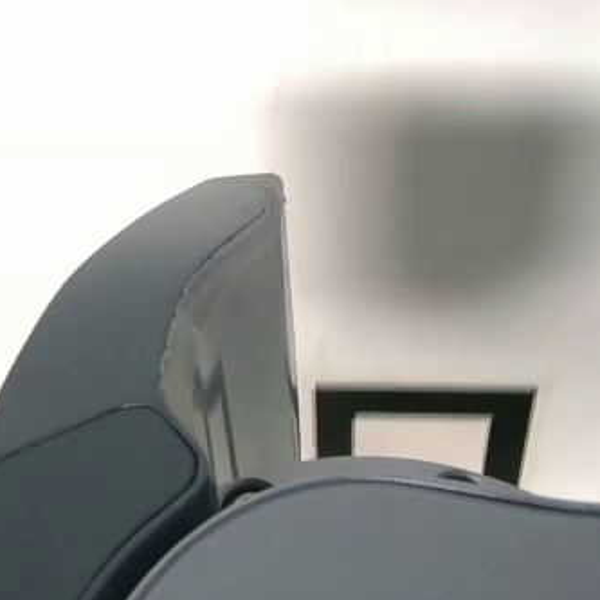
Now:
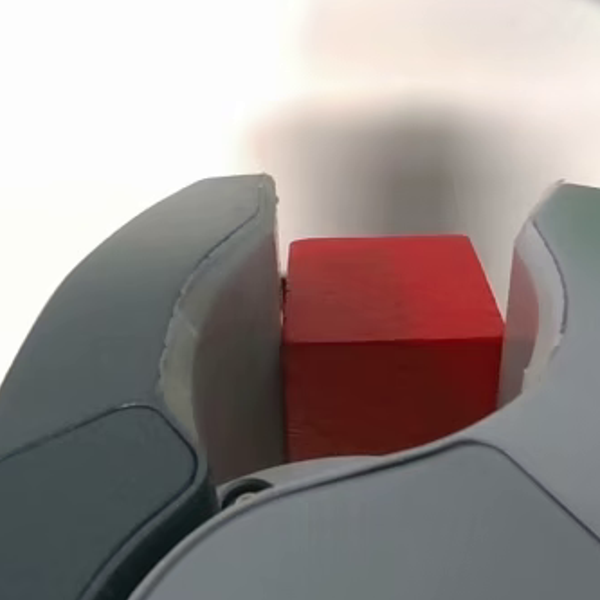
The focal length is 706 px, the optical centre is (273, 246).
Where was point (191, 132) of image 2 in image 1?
[297, 263]
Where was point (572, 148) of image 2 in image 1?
out of view
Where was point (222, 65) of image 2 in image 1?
[329, 211]
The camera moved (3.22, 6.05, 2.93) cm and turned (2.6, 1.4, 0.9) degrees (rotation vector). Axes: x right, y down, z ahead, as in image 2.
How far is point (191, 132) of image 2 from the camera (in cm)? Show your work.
Match in image 1: (297, 263)
Lens distortion: small
Corrected for the turn = (297, 263) rotated by (-2.6, -1.4, -0.9) degrees = (280, 295)
Shift in y = 295 − 132 = 163 px
Pixels from centre = 295 − 246 = 49 px
Depth = (focal length × move down − pixels from centre × move ahead) ÷ shift = (706 × 6.05 − 49 × 2.93) ÷ 163 = (4271.3 − 143.57) ÷ 163 = 4127.73 ÷ 163 = 25.3 cm
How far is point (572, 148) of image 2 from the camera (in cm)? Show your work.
Match in image 1: out of view, so can't triangulate
Estimated depth ≈ 25.0 cm
